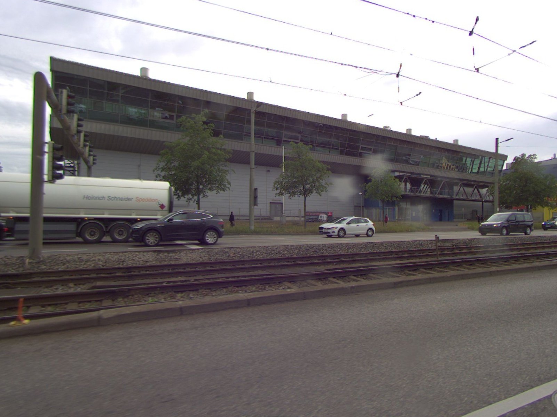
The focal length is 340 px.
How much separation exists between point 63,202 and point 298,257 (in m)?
12.5

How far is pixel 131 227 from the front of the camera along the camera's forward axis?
60.2ft

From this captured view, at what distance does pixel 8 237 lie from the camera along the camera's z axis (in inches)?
647

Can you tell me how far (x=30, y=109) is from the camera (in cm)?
1007

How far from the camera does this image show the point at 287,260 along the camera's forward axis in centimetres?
1200

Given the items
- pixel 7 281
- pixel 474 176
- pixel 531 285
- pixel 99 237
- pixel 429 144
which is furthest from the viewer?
pixel 474 176

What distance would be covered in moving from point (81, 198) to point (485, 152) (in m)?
82.0

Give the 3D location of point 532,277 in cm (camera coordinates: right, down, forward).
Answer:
(574, 149, 771)

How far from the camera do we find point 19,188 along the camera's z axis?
16.3 metres

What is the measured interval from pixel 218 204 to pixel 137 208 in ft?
96.6

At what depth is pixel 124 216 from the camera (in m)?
18.2

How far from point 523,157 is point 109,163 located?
55621 mm

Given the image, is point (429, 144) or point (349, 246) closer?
point (349, 246)

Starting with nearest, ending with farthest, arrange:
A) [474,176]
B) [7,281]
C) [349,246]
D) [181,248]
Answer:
[7,281]
[181,248]
[349,246]
[474,176]

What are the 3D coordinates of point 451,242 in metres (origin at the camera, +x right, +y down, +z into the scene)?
(8.72, 1.63, 17.17)

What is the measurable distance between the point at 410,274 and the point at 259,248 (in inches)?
242

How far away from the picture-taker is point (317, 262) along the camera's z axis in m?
10.9

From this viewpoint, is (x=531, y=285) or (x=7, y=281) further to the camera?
(x=7, y=281)

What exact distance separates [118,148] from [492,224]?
3947cm

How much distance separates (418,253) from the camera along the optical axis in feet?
42.2

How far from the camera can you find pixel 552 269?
8750 mm

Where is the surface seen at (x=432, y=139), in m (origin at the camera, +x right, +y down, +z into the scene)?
(29.45, -12.61, 65.50)

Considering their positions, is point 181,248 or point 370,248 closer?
point 181,248
